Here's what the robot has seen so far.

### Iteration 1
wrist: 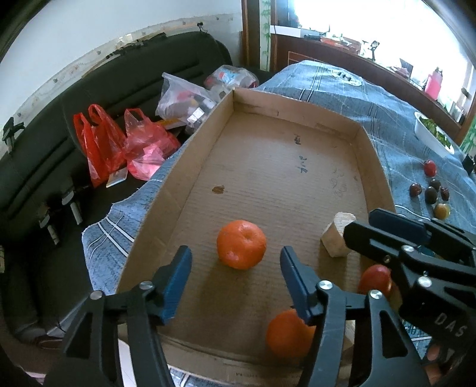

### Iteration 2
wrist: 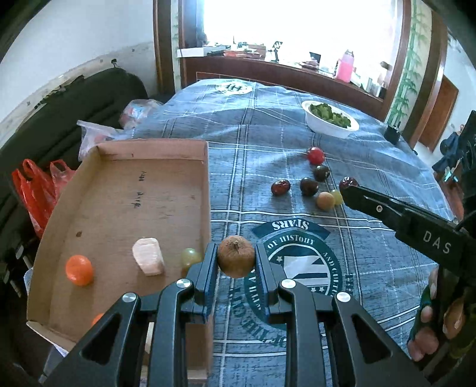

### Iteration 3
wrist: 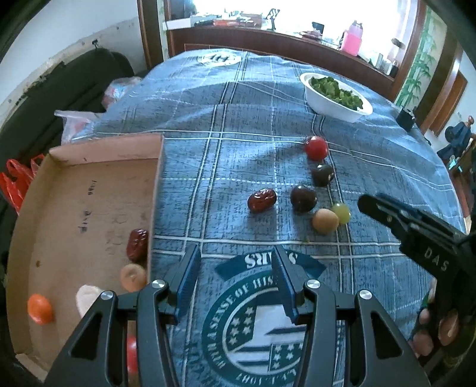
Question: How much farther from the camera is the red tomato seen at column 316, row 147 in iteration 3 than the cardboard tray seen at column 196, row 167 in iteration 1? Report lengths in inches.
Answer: 1.4 inches.

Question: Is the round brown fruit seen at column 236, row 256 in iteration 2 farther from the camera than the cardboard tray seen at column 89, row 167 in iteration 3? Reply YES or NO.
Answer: NO.

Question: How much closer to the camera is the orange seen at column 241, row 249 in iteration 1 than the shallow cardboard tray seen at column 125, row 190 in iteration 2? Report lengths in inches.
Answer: 4.7 inches.

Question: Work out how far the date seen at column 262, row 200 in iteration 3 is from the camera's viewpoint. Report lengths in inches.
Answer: Roughly 6.9 inches.

